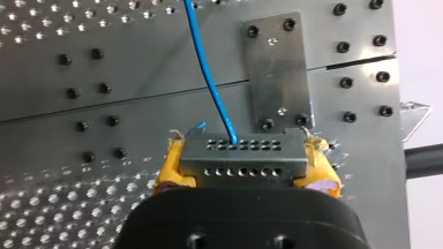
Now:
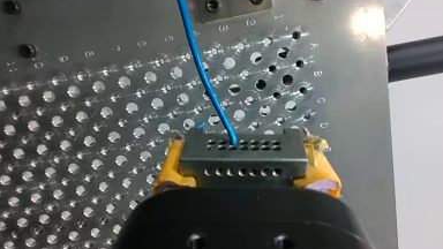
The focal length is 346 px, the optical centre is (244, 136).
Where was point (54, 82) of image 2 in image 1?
[138, 176]
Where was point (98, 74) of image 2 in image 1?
hidden
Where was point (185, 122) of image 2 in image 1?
hidden
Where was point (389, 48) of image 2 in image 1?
[407, 152]
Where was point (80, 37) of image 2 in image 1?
[162, 143]
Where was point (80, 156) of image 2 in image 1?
hidden
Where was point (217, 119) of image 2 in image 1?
hidden
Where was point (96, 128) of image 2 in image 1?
hidden
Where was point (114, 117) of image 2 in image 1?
hidden
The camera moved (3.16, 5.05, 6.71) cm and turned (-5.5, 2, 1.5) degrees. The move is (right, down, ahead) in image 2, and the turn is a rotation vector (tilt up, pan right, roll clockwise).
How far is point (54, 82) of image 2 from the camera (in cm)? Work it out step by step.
In image 1: (138, 176)
Lens distortion: small
Corrected for the turn = (138, 176) rotated by (5.5, -2, -1.5) degrees = (126, 146)
Shift in x = 126 - 54 = 72 px
Pixels from centre = 126 - 244 = -118 px
Depth = (focal length * move right - pixels from centre * move ahead) / shift = (346 * 3.16 - (-118) * 6.71) / 72 = (1093.36 - (-791.78)) / 72 = 1885.14 / 72 = 26.2 cm
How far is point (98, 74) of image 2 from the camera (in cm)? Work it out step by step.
In image 1: hidden, so can't triangulate
Depth: about 26.4 cm
